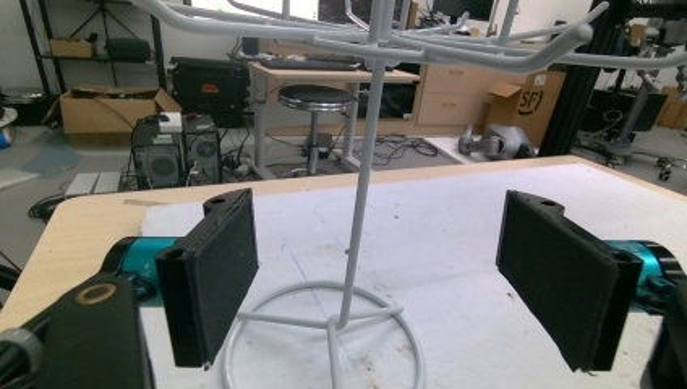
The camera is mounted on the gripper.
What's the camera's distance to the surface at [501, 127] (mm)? I'd say 2654 millimeters.
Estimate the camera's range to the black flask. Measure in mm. I'd need a view that shows the black flask, and this one doesn't.
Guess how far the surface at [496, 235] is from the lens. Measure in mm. About 437 millimeters from the camera.
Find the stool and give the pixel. [316, 101]
